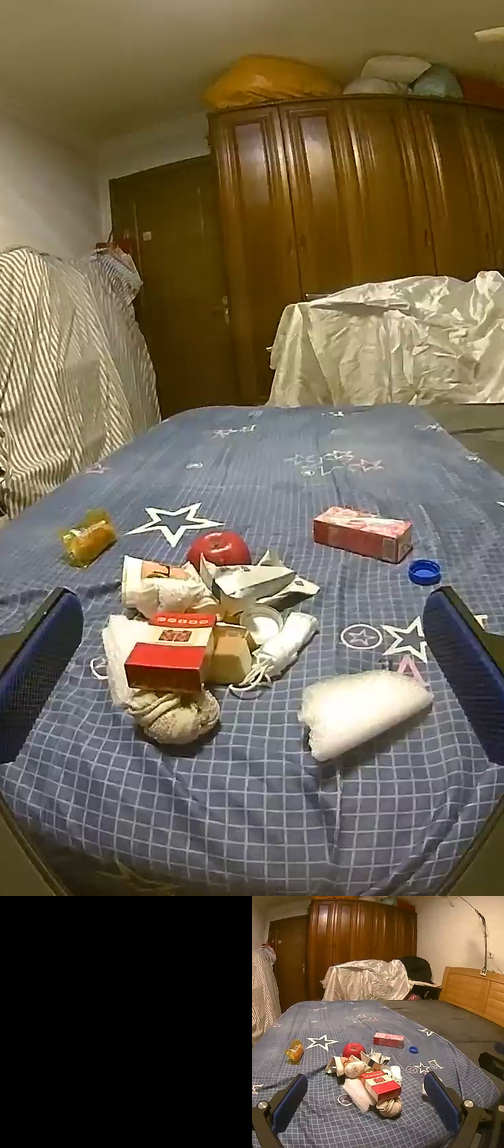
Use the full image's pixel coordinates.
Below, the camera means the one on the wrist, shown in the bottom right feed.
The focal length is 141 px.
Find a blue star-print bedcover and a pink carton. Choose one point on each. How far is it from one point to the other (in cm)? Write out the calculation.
Blue star-print bedcover: at (328, 1132), depth ≈ 21.3 cm
Pink carton: at (389, 1040), depth ≈ 56.8 cm
Gap in the image plane ≈ 23.4 cm
Depth gap = 56.8 − 21.3 = 35.5 cm
Straight-line distance = √(gap in the image plane² + depth gap²) = √(23.4² + 35.5²) = 42.5 cm
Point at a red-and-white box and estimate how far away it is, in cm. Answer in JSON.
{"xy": [381, 1086], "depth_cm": 28.6}
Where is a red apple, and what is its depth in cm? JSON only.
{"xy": [354, 1050], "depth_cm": 43.4}
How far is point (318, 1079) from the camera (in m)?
0.354
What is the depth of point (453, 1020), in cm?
94.7
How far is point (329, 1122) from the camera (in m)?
0.234
